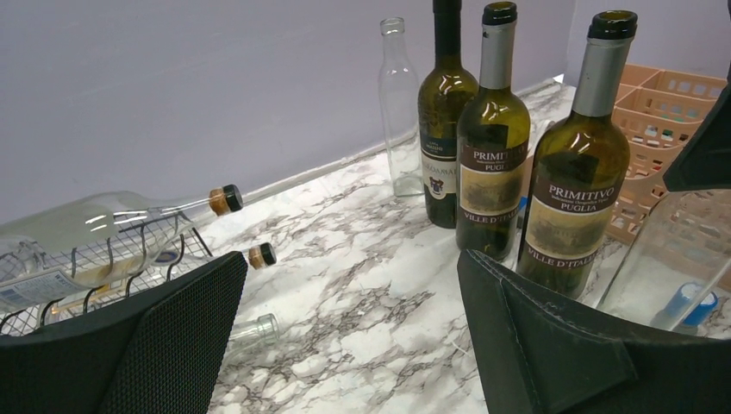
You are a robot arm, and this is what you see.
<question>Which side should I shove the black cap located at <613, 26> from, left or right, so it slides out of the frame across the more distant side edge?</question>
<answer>Right</answer>
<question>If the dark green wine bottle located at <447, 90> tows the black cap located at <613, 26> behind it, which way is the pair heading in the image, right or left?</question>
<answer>Left</answer>
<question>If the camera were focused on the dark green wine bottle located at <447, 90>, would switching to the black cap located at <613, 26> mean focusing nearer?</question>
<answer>Yes</answer>
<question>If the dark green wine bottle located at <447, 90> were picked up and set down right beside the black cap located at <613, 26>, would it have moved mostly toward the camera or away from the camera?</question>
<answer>Toward the camera</answer>
